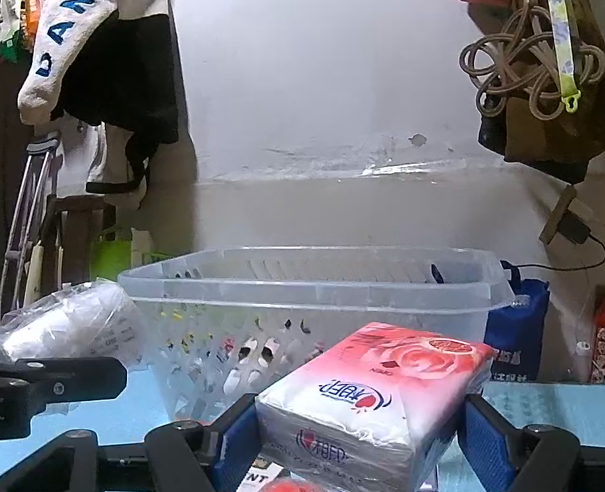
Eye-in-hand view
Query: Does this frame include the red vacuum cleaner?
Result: no
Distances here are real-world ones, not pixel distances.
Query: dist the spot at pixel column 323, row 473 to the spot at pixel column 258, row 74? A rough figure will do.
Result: 125 centimetres
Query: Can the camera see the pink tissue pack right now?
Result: yes
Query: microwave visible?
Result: no
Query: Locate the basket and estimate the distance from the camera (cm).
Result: column 316, row 302, 29 centimetres
